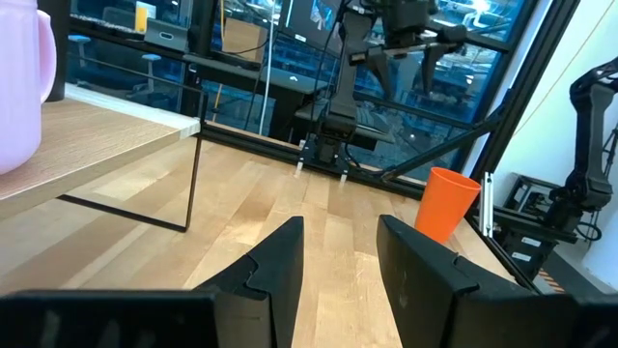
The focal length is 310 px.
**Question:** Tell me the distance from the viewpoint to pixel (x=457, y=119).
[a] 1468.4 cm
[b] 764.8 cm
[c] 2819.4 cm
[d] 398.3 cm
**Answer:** d

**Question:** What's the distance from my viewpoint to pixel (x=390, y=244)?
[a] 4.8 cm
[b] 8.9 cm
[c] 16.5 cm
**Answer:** b

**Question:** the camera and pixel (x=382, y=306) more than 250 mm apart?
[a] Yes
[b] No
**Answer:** a

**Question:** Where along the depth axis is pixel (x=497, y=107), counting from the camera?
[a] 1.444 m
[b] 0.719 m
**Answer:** b

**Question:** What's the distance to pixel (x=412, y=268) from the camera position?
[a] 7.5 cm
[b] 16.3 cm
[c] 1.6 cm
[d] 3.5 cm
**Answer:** a

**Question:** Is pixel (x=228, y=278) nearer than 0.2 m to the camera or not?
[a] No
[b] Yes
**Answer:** b

